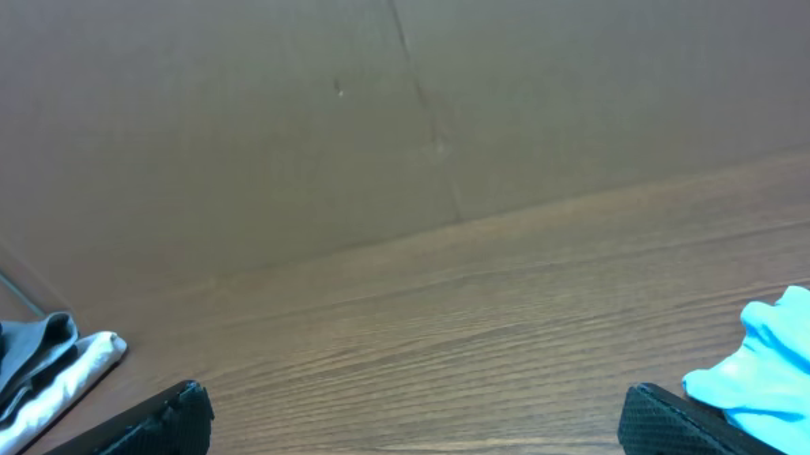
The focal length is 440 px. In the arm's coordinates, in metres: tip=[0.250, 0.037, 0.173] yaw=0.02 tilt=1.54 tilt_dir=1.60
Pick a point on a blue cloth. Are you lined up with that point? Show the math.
Blue cloth: at (788, 361)
Going straight down, the gripper lands: below the picture
Gap right in the picture ~ 0.185 m
Gap up in the picture ~ 0.141 m
Picture right, in the arm's axes = (cos(yaw), sin(yaw)) = (cos(0.02), sin(0.02)) = (1.000, 0.020)
Picture up, in the arm's axes = (-sin(yaw), cos(yaw)) = (-0.020, 1.000)
Move = gap right * picture right + gap up * picture up = 0.185 * (1.000, 0.020) + 0.141 * (-0.020, 1.000) = (0.182, 0.145) m
Target = tip + move = (0.250, 0.037) + (0.182, 0.145) = (0.432, 0.182) m
Distance to move = sqrt(0.182**2 + 0.145**2) = 0.233 m
Lined up (within 0.02 m)? 0.233 >= 0.02, so no
